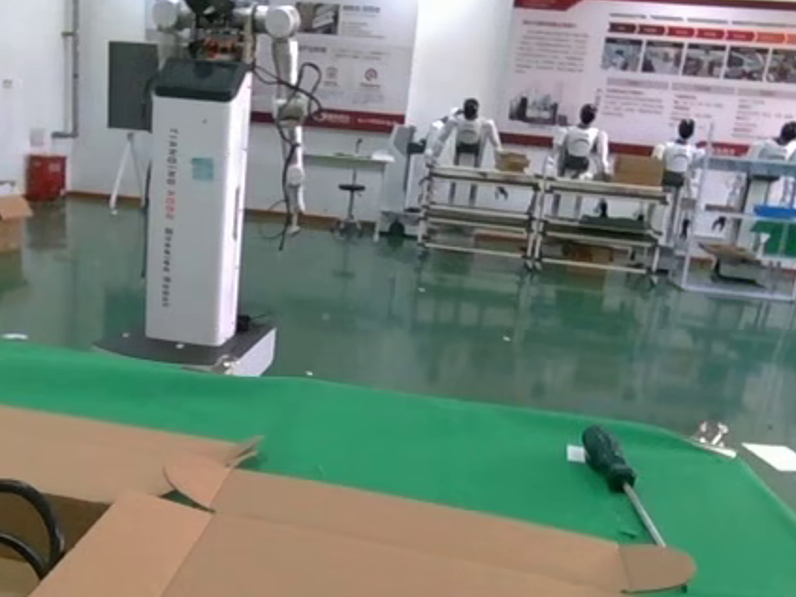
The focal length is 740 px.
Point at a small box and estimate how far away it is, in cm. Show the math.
Position in the image: (636, 170)
Edges: (616, 168), (663, 173)
Apparent span = sqrt((663 - 616)^2 + (173 - 168)^2) = 47 px
Physical span ≈ 37.9 cm
Depth = focal length * physical span / apparent span = 740 * 37.9 / 47 = 596.7 cm
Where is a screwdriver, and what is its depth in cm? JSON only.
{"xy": [603, 452], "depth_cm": 65.9}
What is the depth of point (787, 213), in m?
5.650
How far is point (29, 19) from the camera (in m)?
6.662
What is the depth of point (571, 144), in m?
6.295
